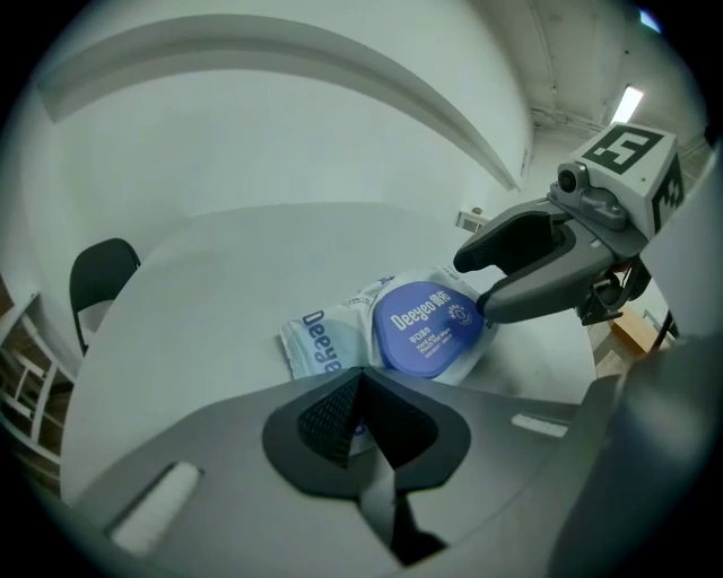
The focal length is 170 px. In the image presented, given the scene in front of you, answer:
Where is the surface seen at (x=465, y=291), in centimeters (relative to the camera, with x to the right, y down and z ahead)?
(10.7, 0.7, 15.8)

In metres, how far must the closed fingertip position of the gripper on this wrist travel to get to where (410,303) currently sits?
0.058

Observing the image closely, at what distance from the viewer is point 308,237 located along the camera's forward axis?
1.043 feet

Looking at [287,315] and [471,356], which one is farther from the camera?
[287,315]

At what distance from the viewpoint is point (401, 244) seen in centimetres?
34.5

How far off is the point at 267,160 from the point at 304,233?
474mm

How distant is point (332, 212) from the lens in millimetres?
544

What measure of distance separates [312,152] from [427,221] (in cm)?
56.2

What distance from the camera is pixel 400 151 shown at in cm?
82.1

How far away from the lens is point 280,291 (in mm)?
173

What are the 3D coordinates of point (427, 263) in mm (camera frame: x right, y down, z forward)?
(114, -37, 280)

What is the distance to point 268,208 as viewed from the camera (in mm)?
546

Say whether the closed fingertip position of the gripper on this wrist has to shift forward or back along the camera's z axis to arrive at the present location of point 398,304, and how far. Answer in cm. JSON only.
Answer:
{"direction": "forward", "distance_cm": 2.6}

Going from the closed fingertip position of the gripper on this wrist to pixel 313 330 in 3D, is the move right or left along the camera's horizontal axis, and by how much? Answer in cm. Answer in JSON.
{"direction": "left", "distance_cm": 4.1}

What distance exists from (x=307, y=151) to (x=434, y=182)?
37.99 inches

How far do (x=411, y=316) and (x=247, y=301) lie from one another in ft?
0.508

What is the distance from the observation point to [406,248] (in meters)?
0.327

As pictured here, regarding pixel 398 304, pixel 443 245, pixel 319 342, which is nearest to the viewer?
pixel 319 342

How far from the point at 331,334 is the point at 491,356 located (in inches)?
5.96

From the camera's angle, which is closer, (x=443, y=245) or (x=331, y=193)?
(x=443, y=245)

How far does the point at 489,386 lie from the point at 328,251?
0.880 feet

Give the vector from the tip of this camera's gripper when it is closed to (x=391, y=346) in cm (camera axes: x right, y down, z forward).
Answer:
(1.3, -1.1, 0.3)

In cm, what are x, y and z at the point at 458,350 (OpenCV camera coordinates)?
(7.5, 5.1, 11.6)

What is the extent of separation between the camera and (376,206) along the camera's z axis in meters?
0.786

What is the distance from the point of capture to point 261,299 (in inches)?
6.20

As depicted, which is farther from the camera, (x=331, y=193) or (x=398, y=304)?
(x=331, y=193)

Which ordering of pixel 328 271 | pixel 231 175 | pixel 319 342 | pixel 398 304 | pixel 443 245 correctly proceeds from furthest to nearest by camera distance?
pixel 231 175
pixel 443 245
pixel 328 271
pixel 398 304
pixel 319 342
